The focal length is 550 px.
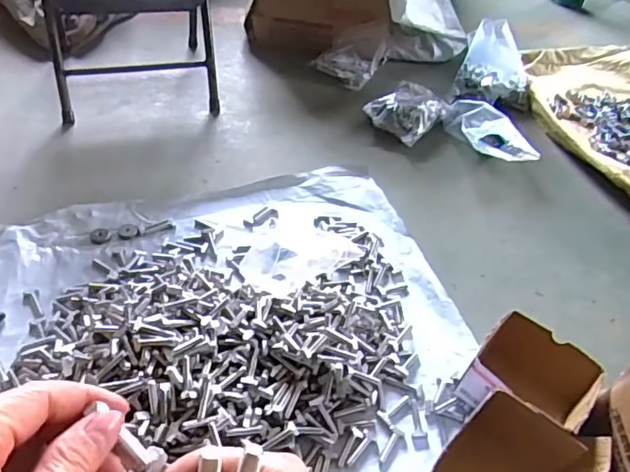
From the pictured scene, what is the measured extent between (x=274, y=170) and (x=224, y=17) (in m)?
0.713

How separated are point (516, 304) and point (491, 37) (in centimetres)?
62.7

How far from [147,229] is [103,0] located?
439 millimetres

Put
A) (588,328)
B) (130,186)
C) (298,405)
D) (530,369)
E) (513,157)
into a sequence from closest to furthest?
(298,405) → (530,369) → (588,328) → (130,186) → (513,157)

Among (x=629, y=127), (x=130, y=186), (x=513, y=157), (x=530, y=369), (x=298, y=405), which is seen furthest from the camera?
(x=629, y=127)

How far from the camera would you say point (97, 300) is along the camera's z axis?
789mm

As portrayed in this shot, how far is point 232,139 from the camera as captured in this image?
116.0cm

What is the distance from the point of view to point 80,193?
3.302ft

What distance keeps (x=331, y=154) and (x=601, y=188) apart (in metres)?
0.560

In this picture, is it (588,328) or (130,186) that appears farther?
(130,186)

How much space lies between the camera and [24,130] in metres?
1.106

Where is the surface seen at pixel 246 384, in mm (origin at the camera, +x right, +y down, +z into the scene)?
(-89, 193, 714)

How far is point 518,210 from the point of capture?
1084 millimetres

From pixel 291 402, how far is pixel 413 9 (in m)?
0.955

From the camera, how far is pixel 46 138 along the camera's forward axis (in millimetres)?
1102

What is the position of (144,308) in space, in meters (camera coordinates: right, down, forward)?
(-0.232, 0.099, 0.747)

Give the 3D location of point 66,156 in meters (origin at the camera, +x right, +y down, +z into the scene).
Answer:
(-0.487, -0.156, 1.076)

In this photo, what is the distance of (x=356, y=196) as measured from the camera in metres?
1.059

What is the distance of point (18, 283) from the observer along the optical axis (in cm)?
84.8

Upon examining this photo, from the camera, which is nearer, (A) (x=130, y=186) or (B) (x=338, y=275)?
(B) (x=338, y=275)

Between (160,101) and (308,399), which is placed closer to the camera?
(308,399)

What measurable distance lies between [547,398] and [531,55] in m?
1.053

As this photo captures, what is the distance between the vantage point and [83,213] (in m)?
0.953
